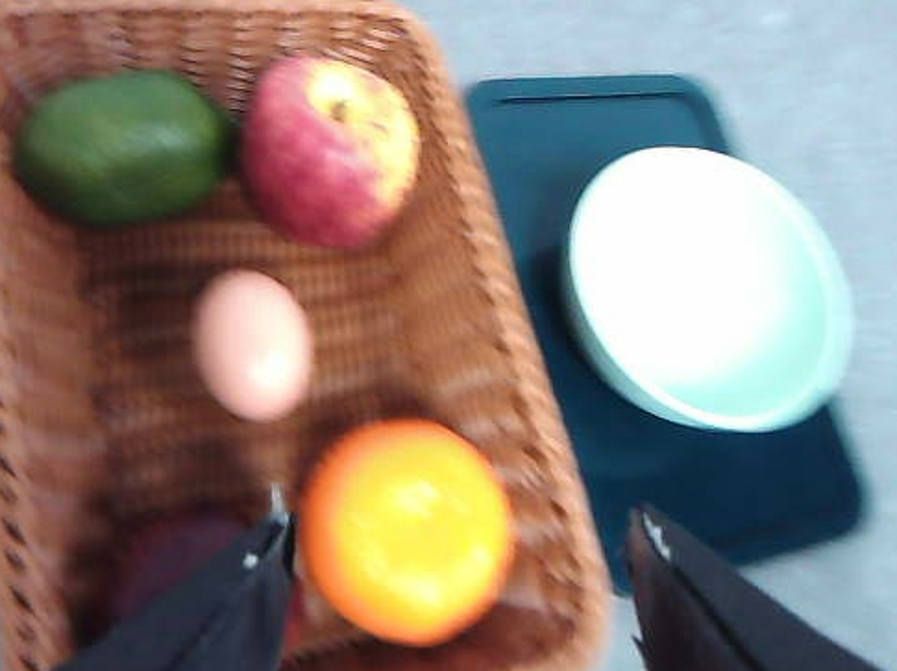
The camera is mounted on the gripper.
**Question:** Determine the physical width of the brownish-pink egg.
(1) 44 mm (2) 73 mm
**Answer:** (1)

**Question:** What is the distance between the camera and the brownish-pink egg?
(1) 212 mm (2) 141 mm (3) 318 mm (4) 94 mm
**Answer:** (3)

**Question:** How wide does the green fruit measure?
(1) 103 mm (2) 54 mm (3) 378 mm (4) 197 mm
**Answer:** (2)

**Question:** Give your best guess for how wide the red-yellow apple seen at <330, 132> is.
(1) 20 mm (2) 37 mm (3) 69 mm
**Answer:** (3)

